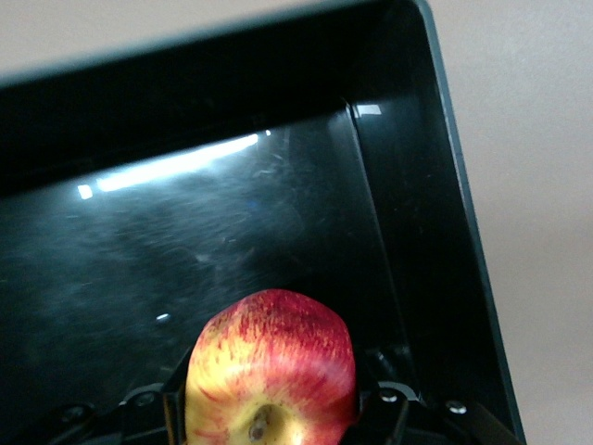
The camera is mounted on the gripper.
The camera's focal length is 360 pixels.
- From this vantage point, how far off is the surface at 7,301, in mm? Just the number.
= 217
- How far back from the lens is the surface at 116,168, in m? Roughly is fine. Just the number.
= 0.22
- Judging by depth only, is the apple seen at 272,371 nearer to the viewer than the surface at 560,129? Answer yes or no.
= Yes
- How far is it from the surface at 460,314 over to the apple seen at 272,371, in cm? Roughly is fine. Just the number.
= 10
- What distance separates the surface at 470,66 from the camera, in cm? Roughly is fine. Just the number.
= 24
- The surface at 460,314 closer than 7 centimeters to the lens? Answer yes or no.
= No
